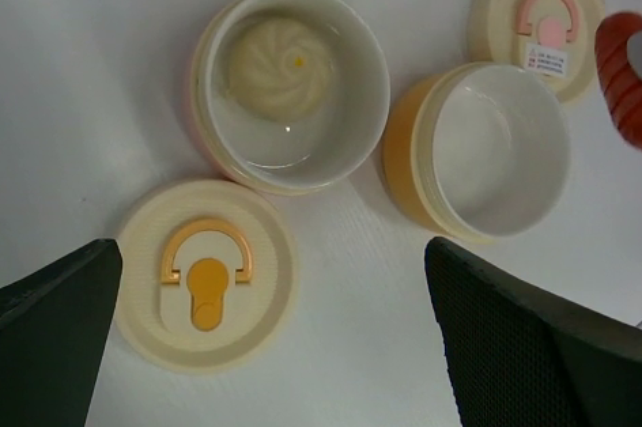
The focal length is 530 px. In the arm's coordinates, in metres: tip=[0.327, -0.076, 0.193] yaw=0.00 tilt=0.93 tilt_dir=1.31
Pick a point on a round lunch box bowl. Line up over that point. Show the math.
Round lunch box bowl: at (298, 158)
Where the gripper would land: (180, 220)
Offset right in the picture ~ 0.074 m
Offset up in the picture ~ 0.037 m
Picture right, in the arm's axes = (cos(yaw), sin(yaw)) = (cos(0.00), sin(0.00)) = (1.000, 0.000)
Picture up, in the arm's axes = (-sin(yaw), cos(yaw)) = (0.000, 1.000)
Move = offset right * picture right + offset up * picture up = 0.074 * (1.000, 0.000) + 0.037 * (0.000, 1.000) = (0.074, 0.037) m
New position = tip + move = (0.327, -0.076) + (0.074, 0.037) = (0.401, -0.039) m
Length of the move = sqrt(0.074**2 + 0.037**2) = 0.083 m
Lined up already (within 0.02 m)? 0.083 >= 0.02, so no
